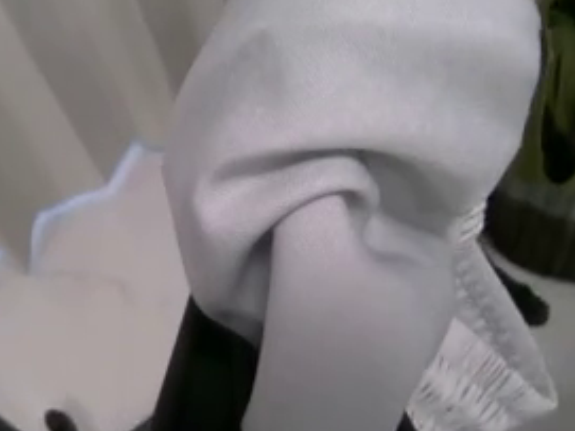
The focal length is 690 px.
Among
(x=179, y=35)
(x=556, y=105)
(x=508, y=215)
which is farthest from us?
(x=179, y=35)

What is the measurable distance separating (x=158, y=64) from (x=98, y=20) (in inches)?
5.15

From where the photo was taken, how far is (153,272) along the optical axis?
50.55 inches

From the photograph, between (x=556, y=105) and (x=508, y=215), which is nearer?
(x=556, y=105)

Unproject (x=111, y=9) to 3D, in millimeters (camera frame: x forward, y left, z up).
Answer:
(1193, 306, 354)

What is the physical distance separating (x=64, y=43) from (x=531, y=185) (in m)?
0.788

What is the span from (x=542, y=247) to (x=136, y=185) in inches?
30.14

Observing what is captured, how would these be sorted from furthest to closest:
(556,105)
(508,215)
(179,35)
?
1. (179,35)
2. (508,215)
3. (556,105)

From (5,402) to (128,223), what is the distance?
0.418 meters

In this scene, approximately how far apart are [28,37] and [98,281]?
1.496 ft

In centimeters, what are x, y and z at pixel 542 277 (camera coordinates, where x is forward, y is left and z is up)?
(118.6, -41.1, -10.4)

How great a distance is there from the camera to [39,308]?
126.2 cm

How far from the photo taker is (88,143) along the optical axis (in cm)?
132.7

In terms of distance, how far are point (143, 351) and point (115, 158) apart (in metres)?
0.434

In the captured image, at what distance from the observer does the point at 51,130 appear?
1262 mm

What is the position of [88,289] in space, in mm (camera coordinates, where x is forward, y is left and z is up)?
(1276, 381, -141)

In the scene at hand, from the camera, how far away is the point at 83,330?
1223 millimetres

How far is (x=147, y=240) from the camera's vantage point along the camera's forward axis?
132.8cm

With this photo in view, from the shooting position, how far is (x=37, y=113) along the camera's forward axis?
48.19 inches

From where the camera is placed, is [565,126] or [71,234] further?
[71,234]

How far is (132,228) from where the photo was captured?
1.350 m

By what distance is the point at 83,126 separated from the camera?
1.302 meters

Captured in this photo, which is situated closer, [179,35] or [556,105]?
[556,105]
